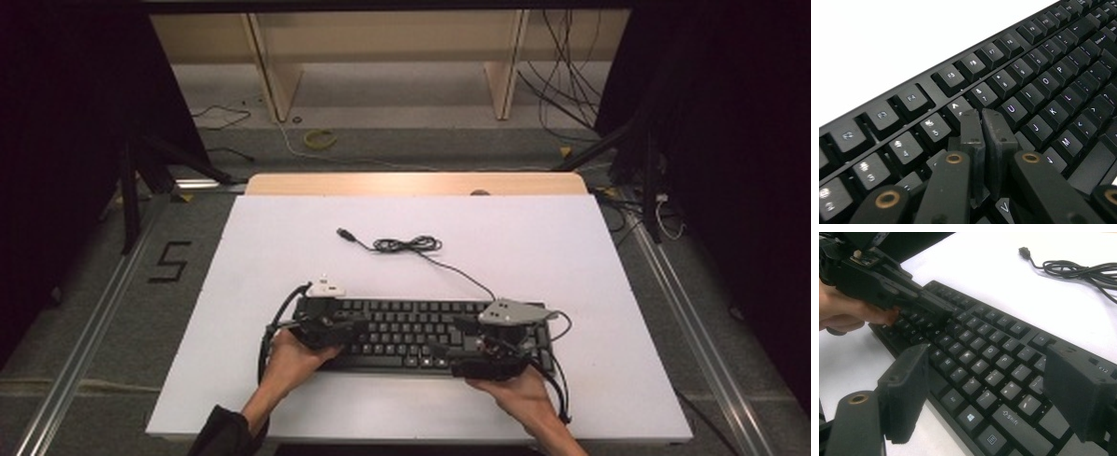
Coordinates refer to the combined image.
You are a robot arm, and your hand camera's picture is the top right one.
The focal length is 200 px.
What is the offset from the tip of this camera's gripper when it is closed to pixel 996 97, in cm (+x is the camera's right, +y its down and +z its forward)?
(1.1, -1.7, 1.4)

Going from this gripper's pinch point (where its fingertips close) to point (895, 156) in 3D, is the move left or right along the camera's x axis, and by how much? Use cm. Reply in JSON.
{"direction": "left", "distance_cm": 4.3}

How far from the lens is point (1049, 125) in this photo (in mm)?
131

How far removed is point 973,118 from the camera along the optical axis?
3.62 inches

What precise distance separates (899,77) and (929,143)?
0.064 metres

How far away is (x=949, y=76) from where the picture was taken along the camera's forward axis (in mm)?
127

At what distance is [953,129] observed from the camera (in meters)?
0.116

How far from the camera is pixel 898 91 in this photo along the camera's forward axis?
0.117 metres

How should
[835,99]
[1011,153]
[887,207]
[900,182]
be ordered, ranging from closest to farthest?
[887,207] → [1011,153] → [900,182] → [835,99]

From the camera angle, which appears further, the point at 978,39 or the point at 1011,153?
the point at 978,39

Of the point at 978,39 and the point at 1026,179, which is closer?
the point at 1026,179

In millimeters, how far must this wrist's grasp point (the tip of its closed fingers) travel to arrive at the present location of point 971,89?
28

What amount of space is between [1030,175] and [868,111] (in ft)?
0.286

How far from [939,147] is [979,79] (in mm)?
54

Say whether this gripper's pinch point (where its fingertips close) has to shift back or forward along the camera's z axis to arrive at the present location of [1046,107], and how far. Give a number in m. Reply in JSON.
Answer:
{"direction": "forward", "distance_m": 0.021}

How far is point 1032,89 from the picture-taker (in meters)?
0.138

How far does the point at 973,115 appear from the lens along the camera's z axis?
0.095 metres

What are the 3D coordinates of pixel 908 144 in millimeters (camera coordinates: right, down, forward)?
(-31, 17, 104)

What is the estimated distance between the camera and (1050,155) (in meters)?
0.120

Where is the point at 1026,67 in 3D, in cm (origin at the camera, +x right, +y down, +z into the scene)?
(4.1, -3.1, 14.5)

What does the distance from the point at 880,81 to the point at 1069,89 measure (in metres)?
0.135

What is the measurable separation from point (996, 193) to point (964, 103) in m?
0.058

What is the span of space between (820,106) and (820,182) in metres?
0.056

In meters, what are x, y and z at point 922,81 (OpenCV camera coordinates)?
(-0.028, -0.019, 0.125)

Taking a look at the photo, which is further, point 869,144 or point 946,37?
point 946,37

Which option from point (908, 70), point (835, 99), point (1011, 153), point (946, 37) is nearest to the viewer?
point (1011, 153)

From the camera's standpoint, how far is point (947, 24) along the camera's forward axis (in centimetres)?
18.1
